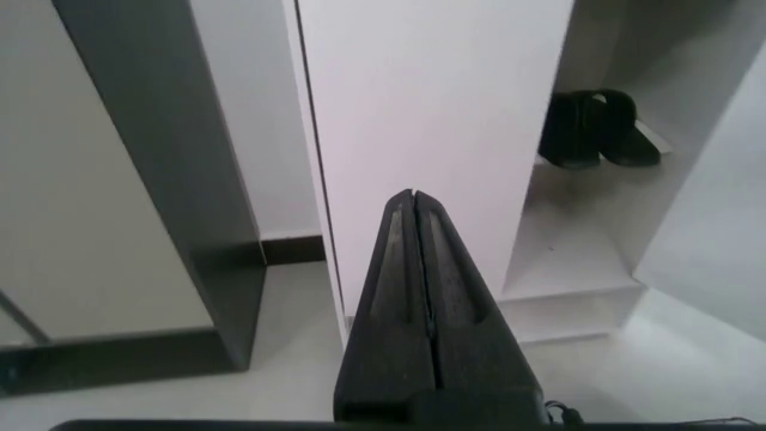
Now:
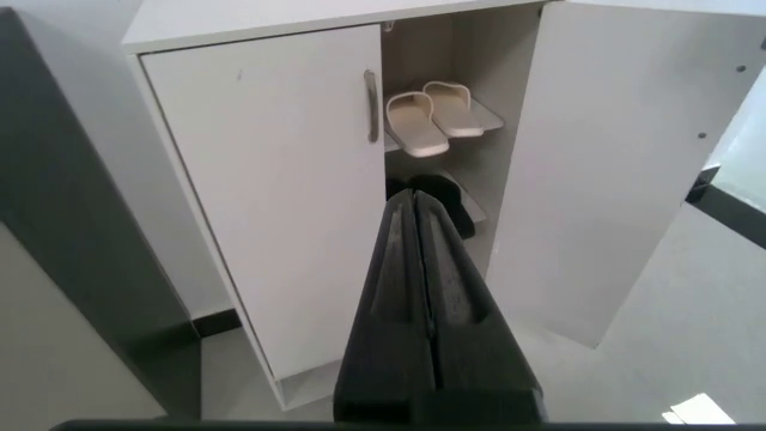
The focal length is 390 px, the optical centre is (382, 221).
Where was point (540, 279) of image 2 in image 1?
[757, 244]
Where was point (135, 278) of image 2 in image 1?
[206, 157]
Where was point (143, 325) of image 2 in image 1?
[205, 212]
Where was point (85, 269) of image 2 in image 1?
[144, 103]
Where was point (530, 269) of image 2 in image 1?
[743, 227]
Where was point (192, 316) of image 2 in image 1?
[261, 236]
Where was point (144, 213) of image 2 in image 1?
[229, 91]
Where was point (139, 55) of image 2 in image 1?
out of view
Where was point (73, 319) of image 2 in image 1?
[119, 157]
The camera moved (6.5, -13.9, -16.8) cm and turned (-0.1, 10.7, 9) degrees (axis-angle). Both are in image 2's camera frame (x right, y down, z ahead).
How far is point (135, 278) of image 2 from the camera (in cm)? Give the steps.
In image 1: (206, 157)
Lens distortion: small
With the camera's turn undone = (206, 157) rotated by (0.1, -10.7, -9) degrees = (100, 187)
Disparity in y = 187 - 278 = -91 px
Pixels from centre = 187 - 221 = -34 px
Depth = (focal length · move down - pixels from centre · move ahead) / disparity = (390 · (-13.9) - (-34) · (-16.8)) / (-91) = (-5421 - 571.2) / (-91) = -5992.2 / (-91) = 65.8 cm
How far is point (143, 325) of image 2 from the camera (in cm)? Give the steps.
In image 1: (205, 212)
Lens distortion: small
With the camera's turn undone = (205, 212) rotated by (0.1, -10.7, -9) degrees = (109, 247)
Disparity in y = 247 - 325 = -78 px
Pixels from centre = 247 - 221 = 26 px
Depth = (focal length · move down - pixels from centre · move ahead) / disparity = (390 · (-13.9) - 26 · (-16.8)) / (-78) = (-5421 - (-436.8)) / (-78) = -4984.2 / (-78) = 63.9 cm
